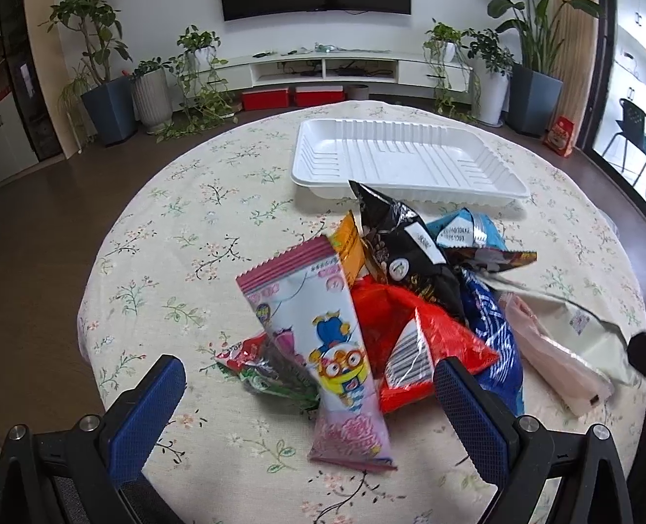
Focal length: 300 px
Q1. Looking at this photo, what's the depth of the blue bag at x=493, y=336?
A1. Approx. 15.7 cm

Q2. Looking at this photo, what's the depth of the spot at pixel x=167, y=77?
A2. Approx. 175.2 cm

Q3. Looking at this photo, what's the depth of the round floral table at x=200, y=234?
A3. Approx. 28.3 cm

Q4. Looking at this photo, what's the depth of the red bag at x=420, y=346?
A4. Approx. 13.0 cm

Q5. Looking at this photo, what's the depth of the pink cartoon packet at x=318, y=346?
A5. Approx. 12.1 cm

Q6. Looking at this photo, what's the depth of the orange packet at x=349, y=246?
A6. Approx. 20.2 cm

